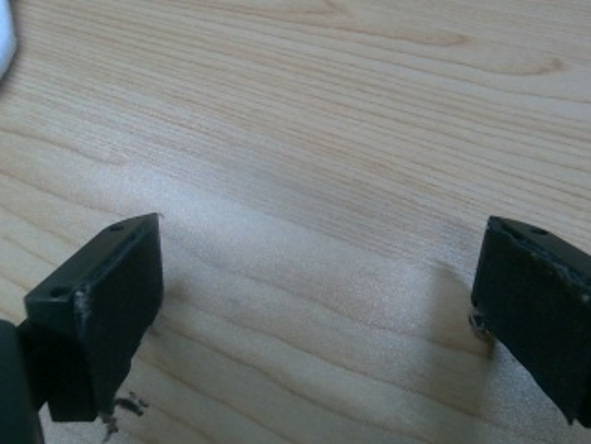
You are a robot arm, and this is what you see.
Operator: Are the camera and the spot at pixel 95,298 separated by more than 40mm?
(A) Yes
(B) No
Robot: (A) Yes
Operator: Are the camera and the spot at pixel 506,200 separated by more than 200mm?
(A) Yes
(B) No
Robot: (B) No
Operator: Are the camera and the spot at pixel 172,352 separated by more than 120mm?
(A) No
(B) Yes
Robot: (A) No
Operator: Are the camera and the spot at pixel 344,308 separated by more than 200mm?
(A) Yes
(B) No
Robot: (B) No
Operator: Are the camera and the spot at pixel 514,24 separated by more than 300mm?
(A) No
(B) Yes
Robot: (A) No
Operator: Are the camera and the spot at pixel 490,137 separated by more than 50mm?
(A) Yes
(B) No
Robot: (A) Yes
